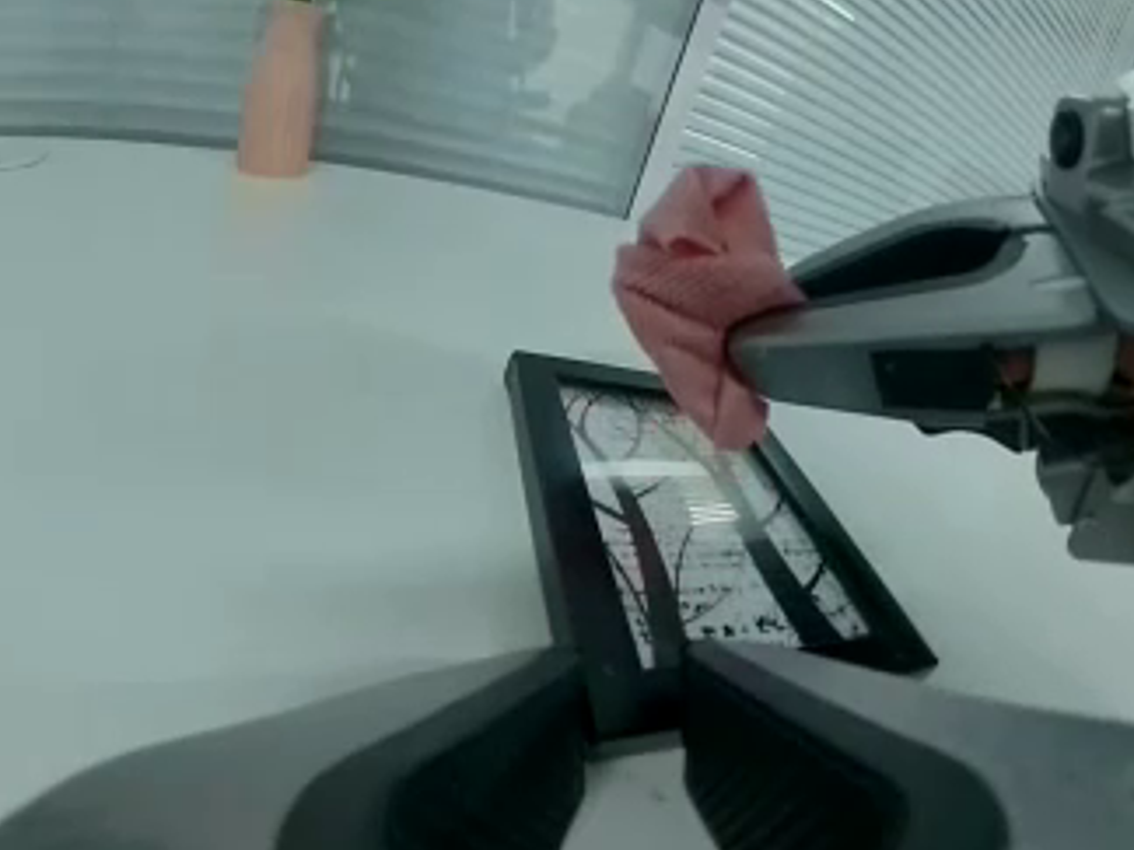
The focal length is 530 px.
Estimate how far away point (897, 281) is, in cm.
16.4
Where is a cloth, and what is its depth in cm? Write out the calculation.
Position in the image: (698, 299)
Edge pixels: (635, 341), (790, 278)
Size in pixels = sqrt((790 - 635)**2 + (341 - 278)**2) = 167 px
Real size ~ 5.2 cm
Distance from the camera = focal length * real size / size in pixels = 530 * 5.2 / 167 = 16.5 cm
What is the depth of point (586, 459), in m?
0.173
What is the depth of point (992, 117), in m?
0.698
